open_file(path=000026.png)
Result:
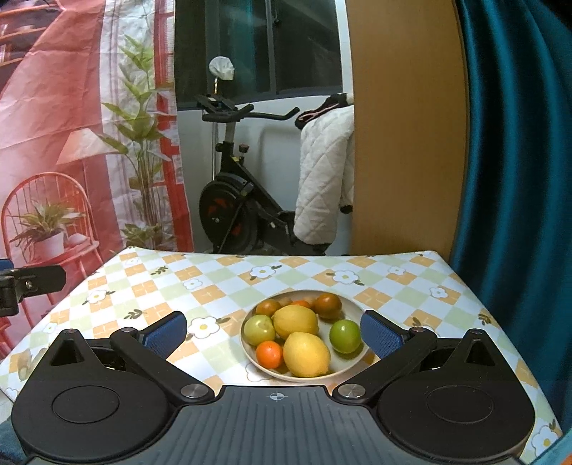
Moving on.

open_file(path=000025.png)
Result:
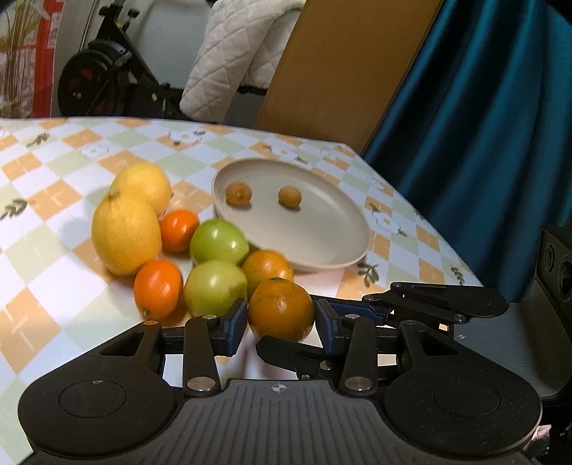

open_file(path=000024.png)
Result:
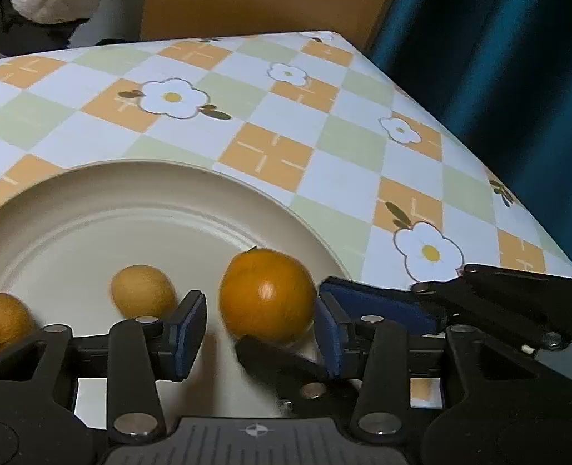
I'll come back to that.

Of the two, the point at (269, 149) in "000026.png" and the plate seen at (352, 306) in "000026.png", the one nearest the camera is the plate seen at (352, 306) in "000026.png".
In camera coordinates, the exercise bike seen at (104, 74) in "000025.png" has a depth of 797 mm.
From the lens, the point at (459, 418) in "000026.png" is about 39 mm away.
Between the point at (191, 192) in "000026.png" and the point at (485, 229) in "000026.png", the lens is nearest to the point at (485, 229) in "000026.png".
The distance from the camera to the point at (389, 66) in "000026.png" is 521 mm.
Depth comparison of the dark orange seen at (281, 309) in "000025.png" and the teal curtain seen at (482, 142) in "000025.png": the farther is the teal curtain.
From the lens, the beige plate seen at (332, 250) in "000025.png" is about 306 mm away.
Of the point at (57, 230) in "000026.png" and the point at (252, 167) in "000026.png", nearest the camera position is the point at (57, 230) in "000026.png".
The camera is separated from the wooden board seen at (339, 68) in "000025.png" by 568 mm.
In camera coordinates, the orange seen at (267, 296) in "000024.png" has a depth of 160 mm.
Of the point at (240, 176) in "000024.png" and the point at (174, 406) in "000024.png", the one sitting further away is the point at (240, 176) in "000024.png".
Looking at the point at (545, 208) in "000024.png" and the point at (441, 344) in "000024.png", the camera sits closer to the point at (441, 344) in "000024.png".
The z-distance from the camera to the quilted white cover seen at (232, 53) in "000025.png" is 646 mm.
